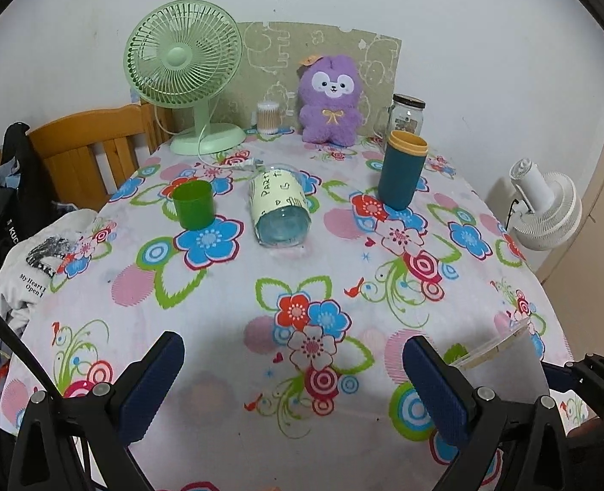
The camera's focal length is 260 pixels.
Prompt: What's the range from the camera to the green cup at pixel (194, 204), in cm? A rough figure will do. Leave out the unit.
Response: 29

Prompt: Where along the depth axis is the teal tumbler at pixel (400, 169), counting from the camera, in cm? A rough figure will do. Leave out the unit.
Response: 33

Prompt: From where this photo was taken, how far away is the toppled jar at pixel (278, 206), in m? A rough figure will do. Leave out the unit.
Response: 0.25

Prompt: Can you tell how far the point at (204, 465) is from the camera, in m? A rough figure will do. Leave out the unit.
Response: 0.13

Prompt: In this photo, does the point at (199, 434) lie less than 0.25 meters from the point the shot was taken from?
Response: Yes

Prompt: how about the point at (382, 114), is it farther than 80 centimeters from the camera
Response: No

